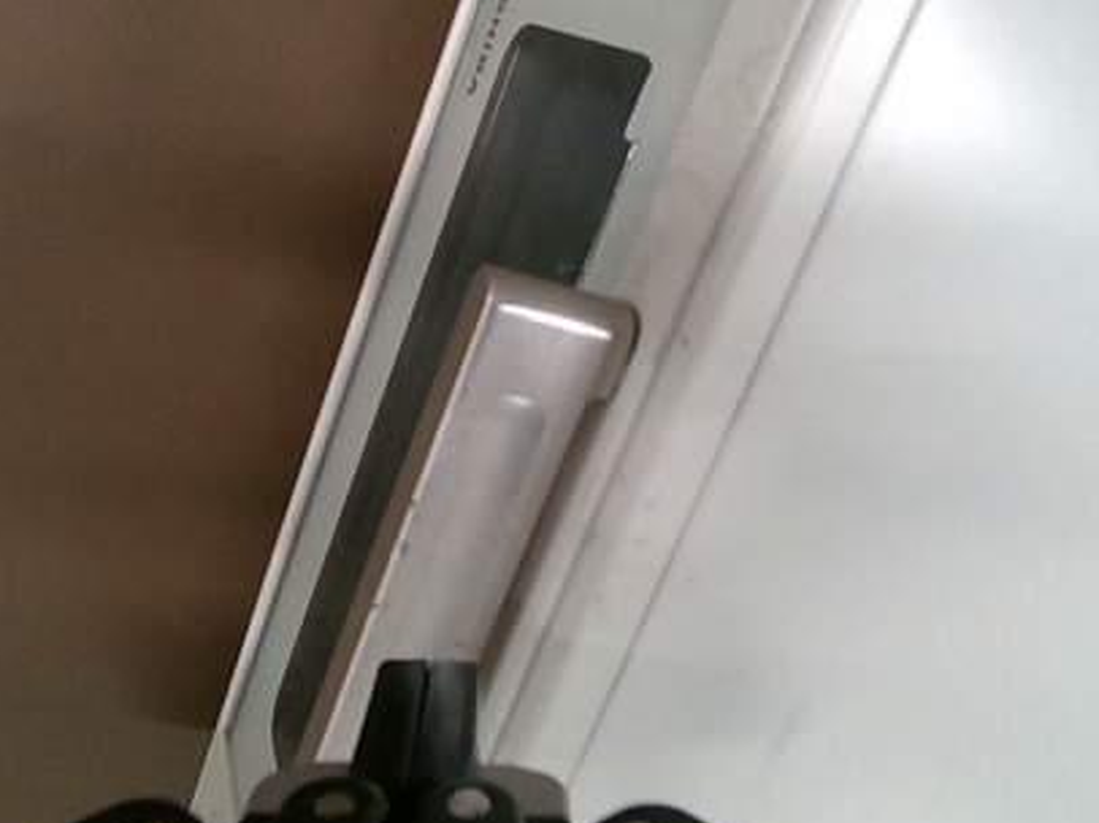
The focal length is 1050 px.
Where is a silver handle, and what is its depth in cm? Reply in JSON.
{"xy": [537, 350], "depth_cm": 16.8}
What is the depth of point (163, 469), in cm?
35.8
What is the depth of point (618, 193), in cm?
19.2
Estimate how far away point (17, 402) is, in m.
0.332
